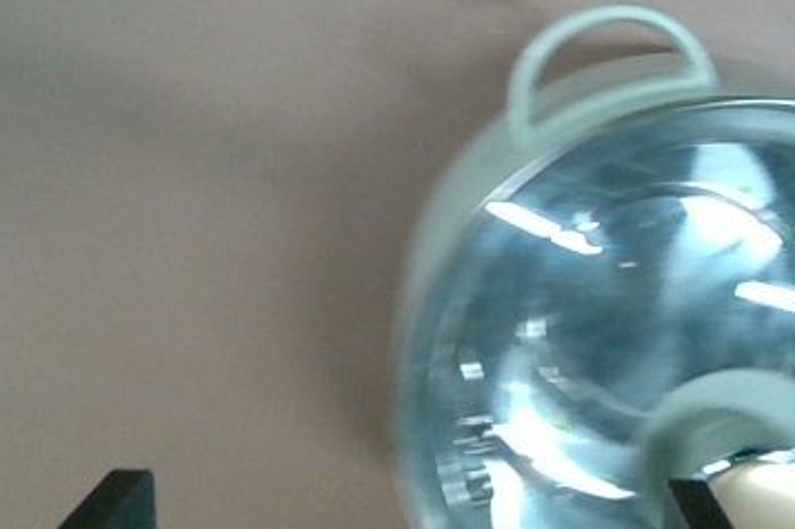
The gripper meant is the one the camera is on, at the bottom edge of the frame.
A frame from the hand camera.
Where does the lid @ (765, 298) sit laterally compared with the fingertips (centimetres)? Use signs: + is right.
+15

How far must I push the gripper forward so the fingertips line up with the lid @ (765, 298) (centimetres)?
23

